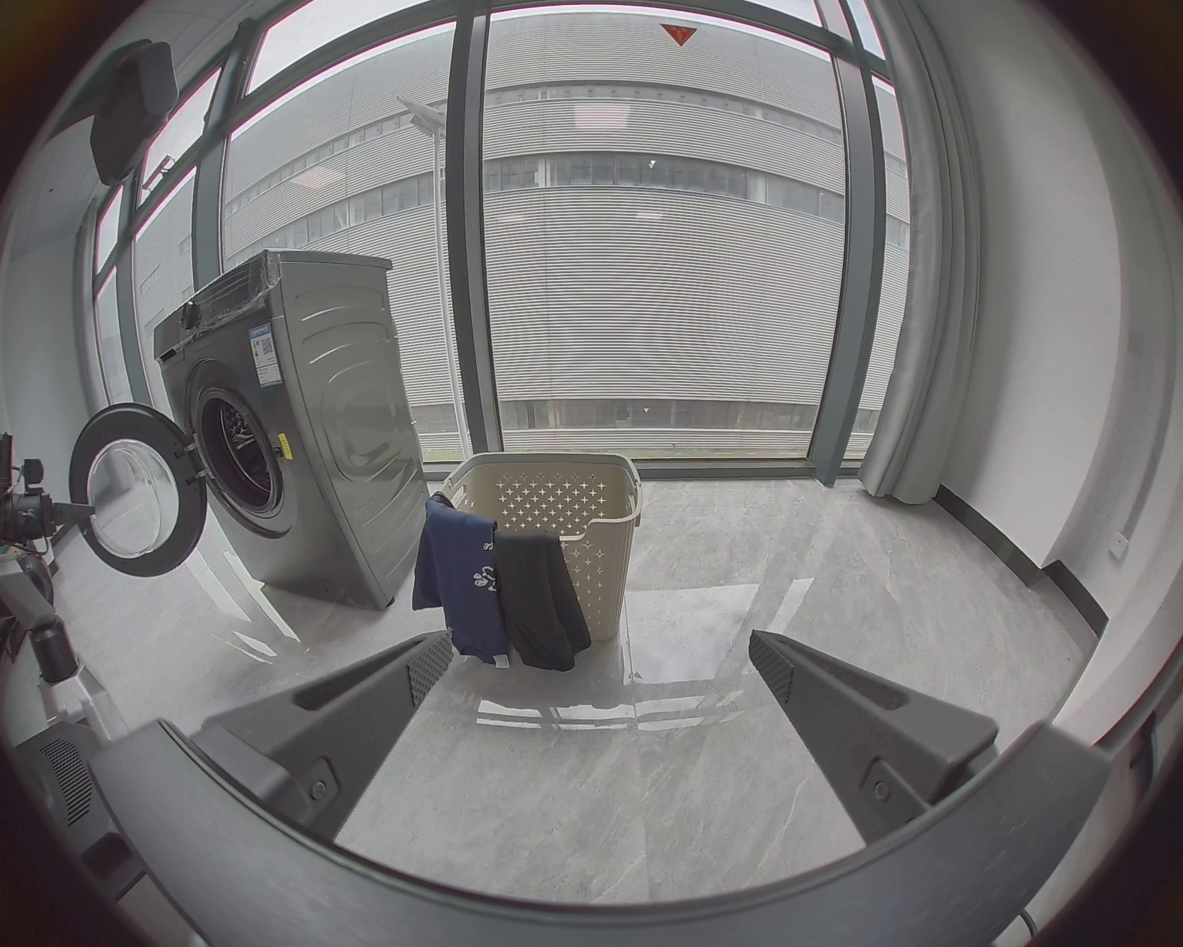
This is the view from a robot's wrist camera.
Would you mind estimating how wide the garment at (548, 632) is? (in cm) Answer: 13.0cm
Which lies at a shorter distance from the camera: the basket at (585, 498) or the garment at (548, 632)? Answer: the garment
